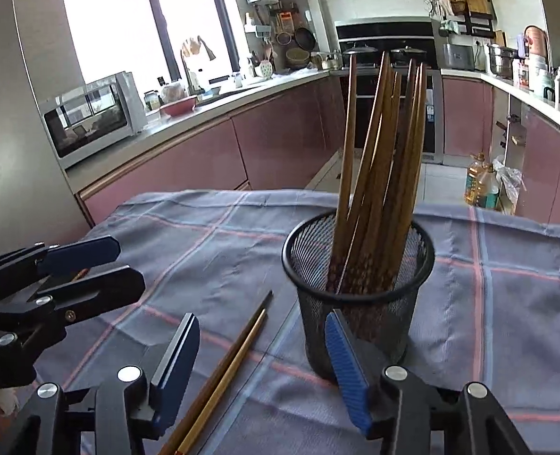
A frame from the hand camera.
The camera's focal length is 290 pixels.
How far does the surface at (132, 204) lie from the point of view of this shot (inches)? Roughly 20.7 inches from the viewpoint.
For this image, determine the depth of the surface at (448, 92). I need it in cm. The depth is 172.2 centimeters.
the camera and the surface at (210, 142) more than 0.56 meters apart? Yes.
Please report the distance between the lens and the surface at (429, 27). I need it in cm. Approximately 178.1 centimeters.
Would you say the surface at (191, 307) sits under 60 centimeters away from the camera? Yes.
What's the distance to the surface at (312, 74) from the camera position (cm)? Roughly 187.5 centimeters.
